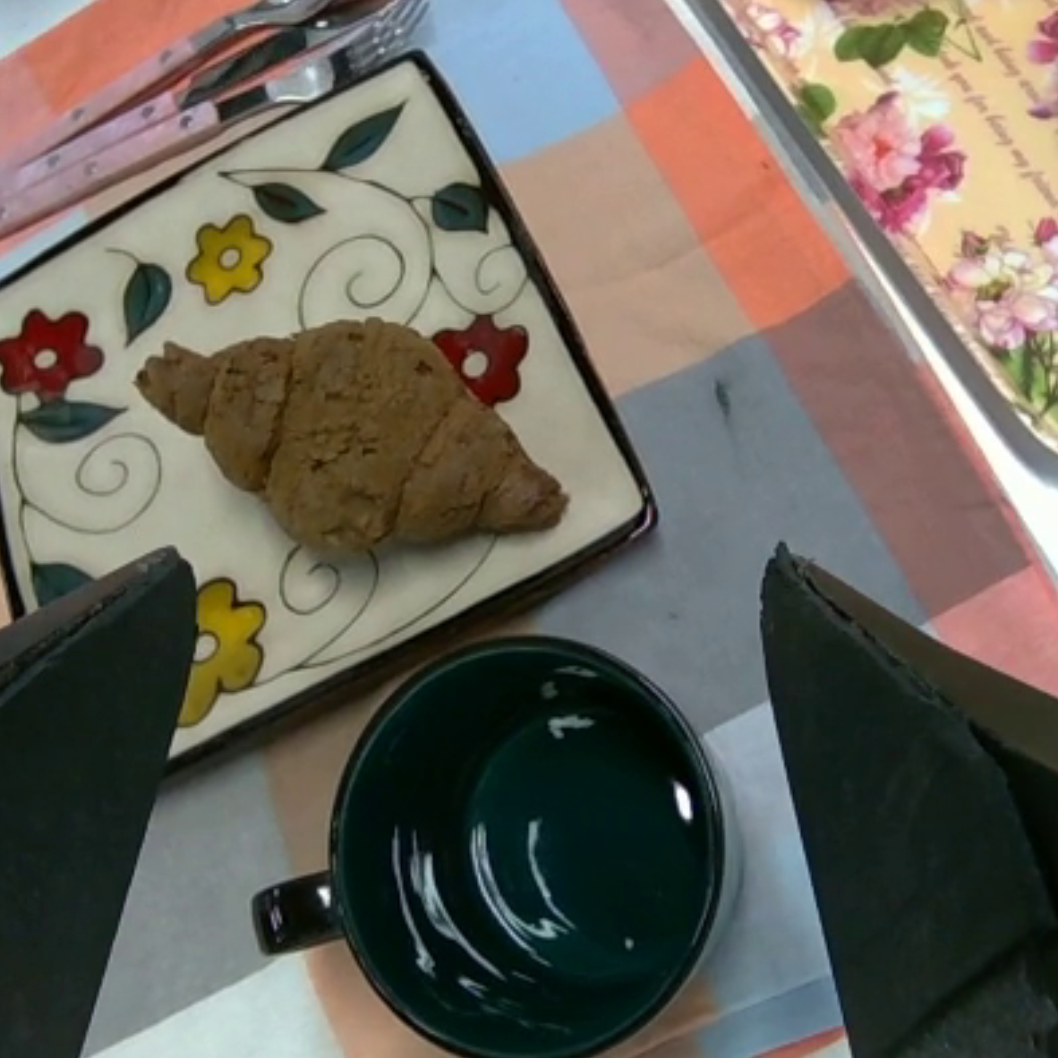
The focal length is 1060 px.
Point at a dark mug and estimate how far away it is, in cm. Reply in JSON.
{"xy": [524, 849], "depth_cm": 28.7}
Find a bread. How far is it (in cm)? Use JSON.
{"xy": [355, 433], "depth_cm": 30.2}
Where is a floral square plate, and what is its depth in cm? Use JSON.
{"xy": [92, 473], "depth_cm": 37.7}
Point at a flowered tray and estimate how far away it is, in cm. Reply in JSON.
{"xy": [954, 256], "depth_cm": 32.4}
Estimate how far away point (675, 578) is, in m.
0.315
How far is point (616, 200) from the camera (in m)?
0.363
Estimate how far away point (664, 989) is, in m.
0.205
